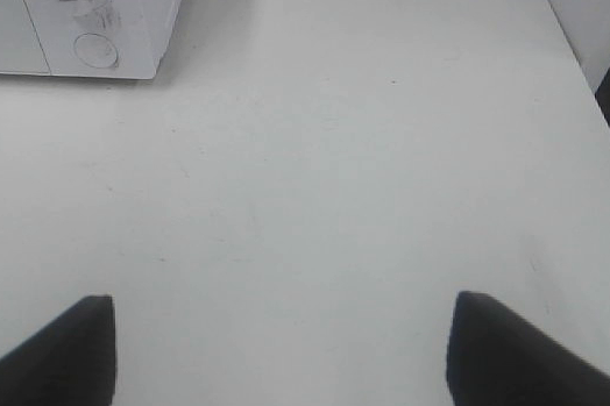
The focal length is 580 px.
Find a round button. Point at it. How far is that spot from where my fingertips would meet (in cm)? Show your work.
Where the fingertips would meet: pixel (283, 336), depth ≈ 12.0 cm
Round button: pixel (94, 50), depth ≈ 49.8 cm
Forward = object depth − fingertip depth = 49.8 − 12.0 = 37.8 cm
Right of the fingertips ≈ -16.0 cm
Down from the fingertips ≈ -14.6 cm
Distance = √(forward² + right² + down²) = √(37.8² + (-16.0)² + (-14.6)²) = 43.6 cm
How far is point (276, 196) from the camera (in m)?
0.455
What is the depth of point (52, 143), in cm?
49.0
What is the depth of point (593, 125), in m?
0.514
